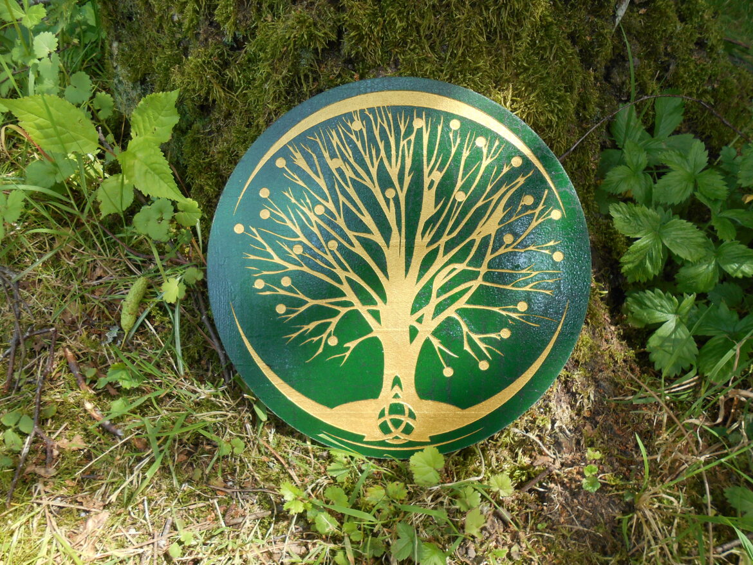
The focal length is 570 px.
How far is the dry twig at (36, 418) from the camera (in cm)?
44.4
